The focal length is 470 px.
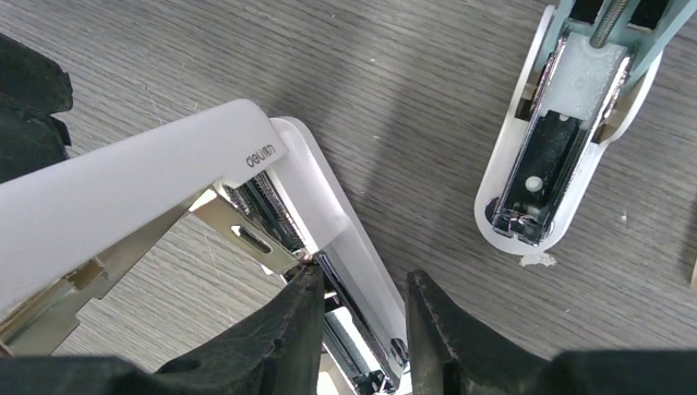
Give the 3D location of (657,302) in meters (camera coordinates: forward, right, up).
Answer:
(0.132, 0.091, -0.031)

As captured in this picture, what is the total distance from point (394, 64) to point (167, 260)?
0.404ft

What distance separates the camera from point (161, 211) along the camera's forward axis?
97 millimetres

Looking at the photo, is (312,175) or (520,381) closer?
(520,381)

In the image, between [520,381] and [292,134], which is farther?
[292,134]

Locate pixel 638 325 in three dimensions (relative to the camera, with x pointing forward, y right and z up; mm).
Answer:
(136, 88, -39)

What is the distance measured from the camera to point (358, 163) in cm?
15.6

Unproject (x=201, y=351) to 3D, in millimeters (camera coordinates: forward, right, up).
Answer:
(83, -26, -27)

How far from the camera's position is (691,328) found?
0.429 feet

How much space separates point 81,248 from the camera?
0.272ft

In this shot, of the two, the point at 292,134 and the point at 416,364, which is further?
the point at 292,134

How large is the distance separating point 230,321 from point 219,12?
11.7cm

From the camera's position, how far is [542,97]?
0.362ft

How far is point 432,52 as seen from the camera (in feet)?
0.453

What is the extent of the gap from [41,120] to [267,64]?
0.252 feet

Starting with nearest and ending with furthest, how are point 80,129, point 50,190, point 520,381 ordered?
1. point 520,381
2. point 50,190
3. point 80,129

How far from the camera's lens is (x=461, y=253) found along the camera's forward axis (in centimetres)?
15.1

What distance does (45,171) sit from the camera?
84mm

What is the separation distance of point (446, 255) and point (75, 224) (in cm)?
10.6

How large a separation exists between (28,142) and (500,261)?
125 millimetres

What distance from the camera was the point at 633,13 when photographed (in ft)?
0.301

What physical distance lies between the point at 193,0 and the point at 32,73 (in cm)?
5.8

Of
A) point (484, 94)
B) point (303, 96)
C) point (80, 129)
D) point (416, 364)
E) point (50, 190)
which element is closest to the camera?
point (50, 190)
